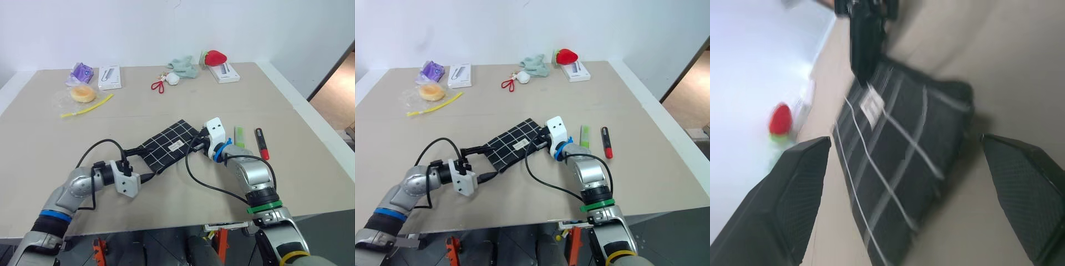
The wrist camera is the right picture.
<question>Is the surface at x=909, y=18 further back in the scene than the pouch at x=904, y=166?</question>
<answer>Yes</answer>
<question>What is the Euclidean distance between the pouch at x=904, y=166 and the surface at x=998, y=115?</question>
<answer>0.06 metres</answer>
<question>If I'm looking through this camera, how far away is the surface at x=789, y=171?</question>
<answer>0.06 metres</answer>
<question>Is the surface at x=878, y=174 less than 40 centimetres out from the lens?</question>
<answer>Yes</answer>
